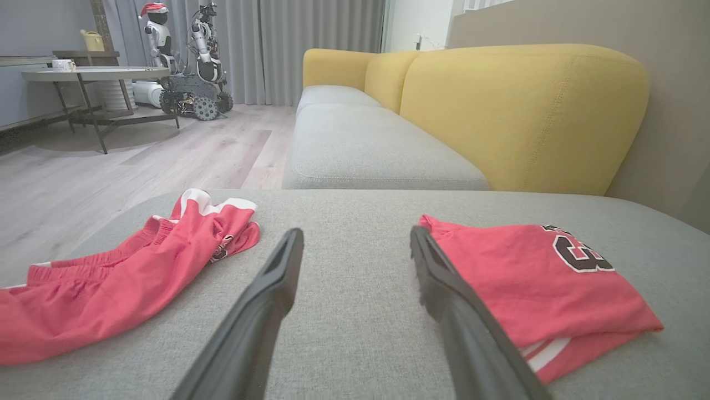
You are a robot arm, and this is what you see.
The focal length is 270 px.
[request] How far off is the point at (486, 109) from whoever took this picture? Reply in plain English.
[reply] The point at (486, 109) sits 82.4 centimeters from the camera.
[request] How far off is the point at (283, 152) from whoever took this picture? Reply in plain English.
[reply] The point at (283, 152) sits 183.7 centimeters from the camera.
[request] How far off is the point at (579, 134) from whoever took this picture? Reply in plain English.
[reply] The point at (579, 134) sits 64.0 centimeters from the camera.
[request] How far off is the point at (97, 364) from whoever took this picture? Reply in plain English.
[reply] The point at (97, 364) sits 20.0 centimeters from the camera.
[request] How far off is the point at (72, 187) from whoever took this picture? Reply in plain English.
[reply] The point at (72, 187) sits 119.2 centimeters from the camera.
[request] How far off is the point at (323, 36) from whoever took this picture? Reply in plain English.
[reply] The point at (323, 36) sits 318.0 centimeters from the camera.
